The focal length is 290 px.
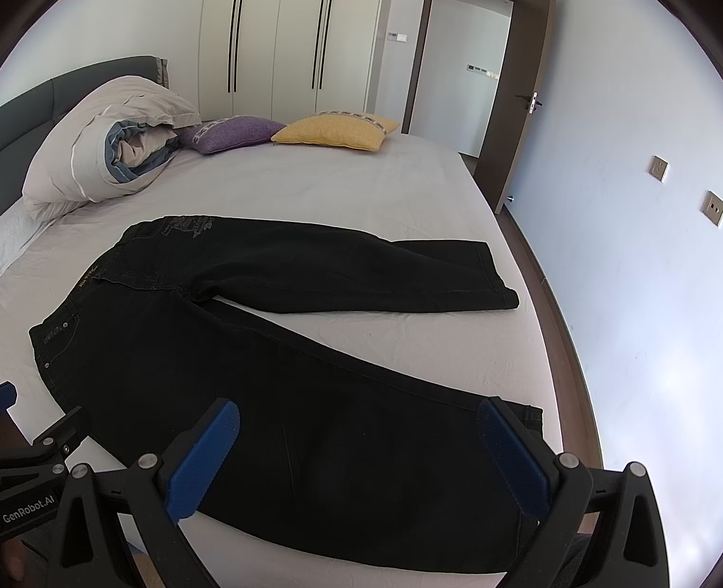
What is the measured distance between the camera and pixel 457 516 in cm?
18.3

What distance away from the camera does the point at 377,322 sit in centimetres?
35.8

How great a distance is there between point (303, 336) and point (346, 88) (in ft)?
8.44

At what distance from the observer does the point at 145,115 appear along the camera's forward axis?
64.6 cm

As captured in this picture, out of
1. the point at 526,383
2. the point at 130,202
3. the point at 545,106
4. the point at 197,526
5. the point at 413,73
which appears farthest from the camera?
the point at 413,73

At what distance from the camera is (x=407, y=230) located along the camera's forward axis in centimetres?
55.4

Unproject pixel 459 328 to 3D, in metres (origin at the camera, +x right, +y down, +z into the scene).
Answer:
(0.129, 0.043, 0.366)

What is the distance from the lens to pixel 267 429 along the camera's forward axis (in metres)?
0.23

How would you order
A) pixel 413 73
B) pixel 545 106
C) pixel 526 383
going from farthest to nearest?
pixel 413 73
pixel 545 106
pixel 526 383

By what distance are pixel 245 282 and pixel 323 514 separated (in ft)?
0.93

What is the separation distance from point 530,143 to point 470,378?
2451 mm

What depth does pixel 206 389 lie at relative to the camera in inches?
9.74

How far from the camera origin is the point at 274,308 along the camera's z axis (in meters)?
0.34

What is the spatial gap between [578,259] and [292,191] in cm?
154.9

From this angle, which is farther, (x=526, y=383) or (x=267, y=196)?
(x=267, y=196)

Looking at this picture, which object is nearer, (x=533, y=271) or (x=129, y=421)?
(x=129, y=421)

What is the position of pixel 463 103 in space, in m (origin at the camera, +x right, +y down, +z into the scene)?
(1.261, -2.381, 2.899)

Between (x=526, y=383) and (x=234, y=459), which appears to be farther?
(x=526, y=383)

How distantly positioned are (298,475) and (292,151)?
1.03 meters

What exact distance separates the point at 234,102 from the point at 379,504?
3075 millimetres

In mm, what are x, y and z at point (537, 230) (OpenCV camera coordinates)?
(1283, -481, 1818)

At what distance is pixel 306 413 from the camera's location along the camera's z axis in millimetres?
246

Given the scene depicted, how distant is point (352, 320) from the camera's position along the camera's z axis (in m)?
0.36
